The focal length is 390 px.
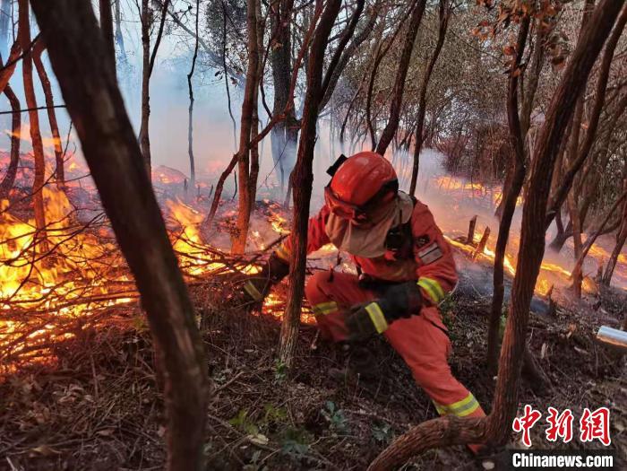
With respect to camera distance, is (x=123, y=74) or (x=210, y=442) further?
(x=123, y=74)

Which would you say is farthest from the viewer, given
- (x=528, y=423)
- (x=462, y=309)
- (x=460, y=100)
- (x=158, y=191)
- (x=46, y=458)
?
(x=460, y=100)

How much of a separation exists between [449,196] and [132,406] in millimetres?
14047

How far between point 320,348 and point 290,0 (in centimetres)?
380

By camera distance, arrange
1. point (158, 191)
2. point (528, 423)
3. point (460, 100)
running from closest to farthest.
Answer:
point (528, 423) → point (158, 191) → point (460, 100)

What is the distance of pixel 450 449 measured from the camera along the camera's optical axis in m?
2.64

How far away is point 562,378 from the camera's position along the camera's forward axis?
143 inches

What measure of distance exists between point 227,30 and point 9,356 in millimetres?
8777

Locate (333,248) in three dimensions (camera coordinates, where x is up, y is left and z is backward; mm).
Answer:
(-213, -319, -6172)

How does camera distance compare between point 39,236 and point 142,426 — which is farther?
point 39,236

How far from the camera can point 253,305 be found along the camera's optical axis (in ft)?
10.8

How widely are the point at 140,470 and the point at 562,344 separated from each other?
394cm

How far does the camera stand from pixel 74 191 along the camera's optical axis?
654 centimetres

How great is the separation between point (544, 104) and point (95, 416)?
936cm

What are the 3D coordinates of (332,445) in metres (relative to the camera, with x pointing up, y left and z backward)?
(-1.25, -0.12, -2.33)

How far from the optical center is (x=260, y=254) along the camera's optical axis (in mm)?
3676

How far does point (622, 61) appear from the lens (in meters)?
6.91

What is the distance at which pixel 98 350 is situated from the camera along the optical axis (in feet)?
7.98

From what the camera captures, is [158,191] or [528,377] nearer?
[528,377]

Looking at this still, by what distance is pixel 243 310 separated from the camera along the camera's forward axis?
10.5 feet

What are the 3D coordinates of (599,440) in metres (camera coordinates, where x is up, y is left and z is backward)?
(-1.58, -2.20, -3.00)

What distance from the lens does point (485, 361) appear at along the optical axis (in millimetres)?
3521

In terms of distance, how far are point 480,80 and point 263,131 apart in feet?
27.7
